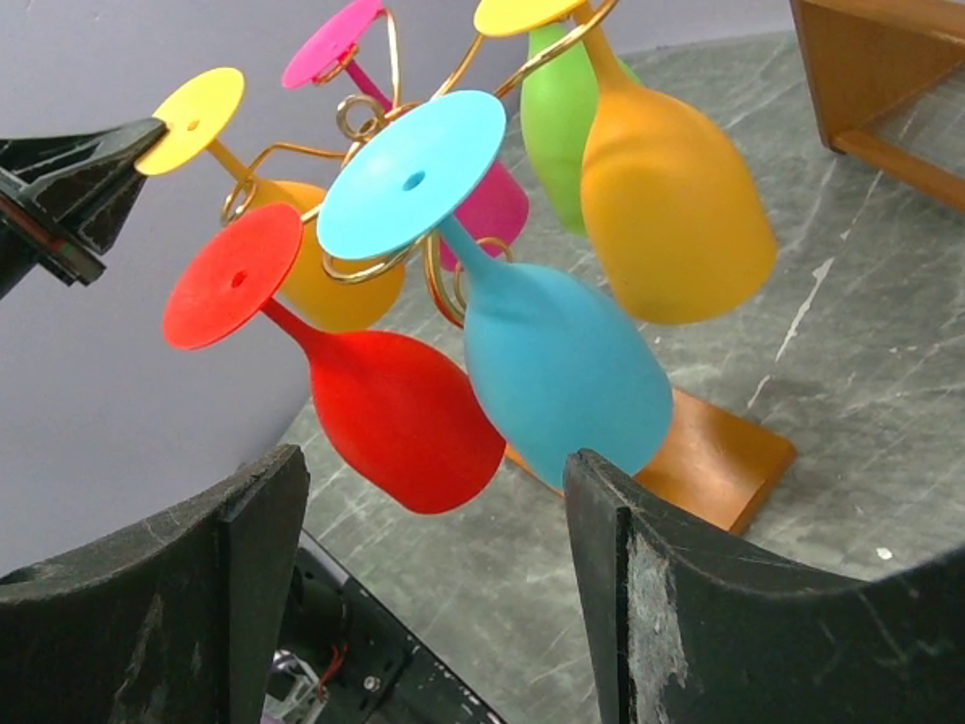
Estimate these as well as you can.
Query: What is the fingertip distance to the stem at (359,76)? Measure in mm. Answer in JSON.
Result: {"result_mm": 320}
